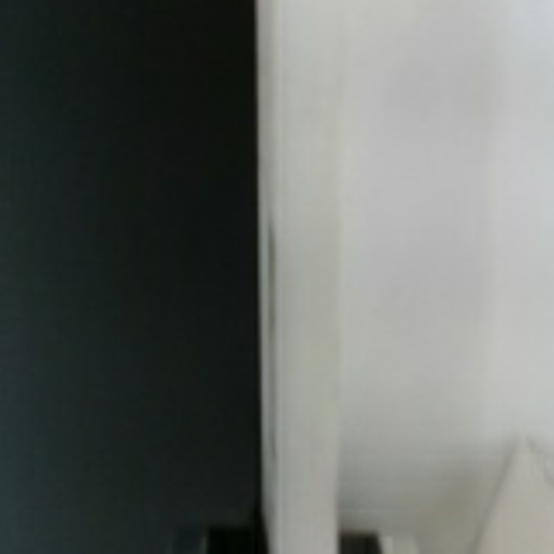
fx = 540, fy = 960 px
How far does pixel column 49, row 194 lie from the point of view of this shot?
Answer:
13.0 centimetres
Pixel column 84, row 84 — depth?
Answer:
12.9 centimetres
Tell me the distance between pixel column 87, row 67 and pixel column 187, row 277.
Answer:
3.7 centimetres
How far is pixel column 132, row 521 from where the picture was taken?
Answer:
13.8 centimetres
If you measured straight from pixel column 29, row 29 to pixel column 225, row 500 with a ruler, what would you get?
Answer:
8.1 centimetres
